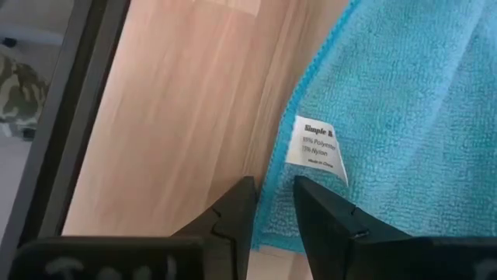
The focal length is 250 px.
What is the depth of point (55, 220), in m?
0.09
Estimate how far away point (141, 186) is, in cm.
9.3
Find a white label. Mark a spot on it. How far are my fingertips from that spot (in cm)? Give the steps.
Where the fingertips would meet: pixel (274, 185), depth ~ 10.9 cm
White label: pixel (318, 148), depth ~ 9.6 cm
Forward = object depth - fingertip depth = 9.6 - 10.9 = -1.3 cm
Right of the fingertips ~ 1.5 cm
Down from the fingertips ~ -1.6 cm
Total distance = sqrt(forward**2 + right**2 + down**2) = sqrt((-1.3)**2 + 1.5**2 + (-1.6)**2) = 2.5 cm
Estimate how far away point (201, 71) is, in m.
0.10
